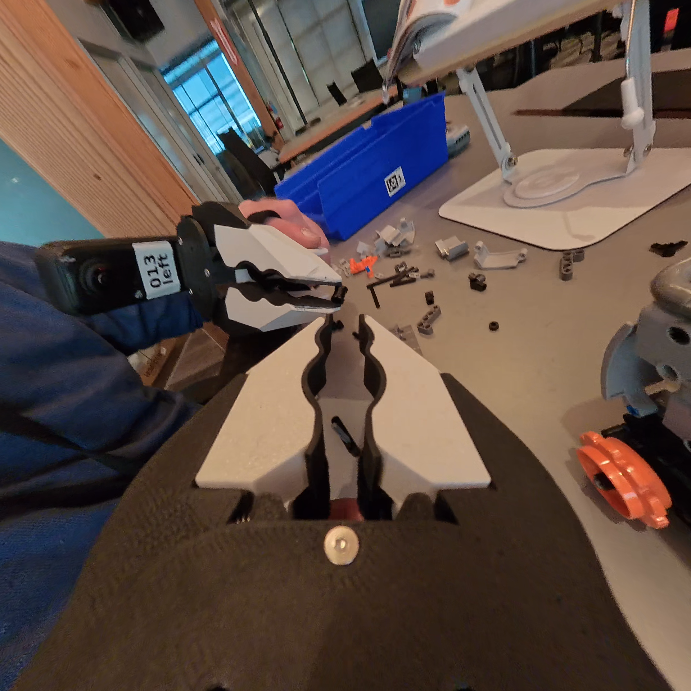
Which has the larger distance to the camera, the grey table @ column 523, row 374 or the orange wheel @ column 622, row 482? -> The grey table is further away.
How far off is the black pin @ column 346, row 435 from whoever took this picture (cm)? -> The camera is 22.3cm from the black pin @ column 346, row 435.
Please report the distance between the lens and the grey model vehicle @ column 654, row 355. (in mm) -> 94mm.
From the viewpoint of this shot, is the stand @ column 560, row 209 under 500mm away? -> Yes
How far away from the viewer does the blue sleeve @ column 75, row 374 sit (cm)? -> Maybe 27.3cm.
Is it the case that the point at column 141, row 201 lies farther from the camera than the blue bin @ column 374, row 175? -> Yes
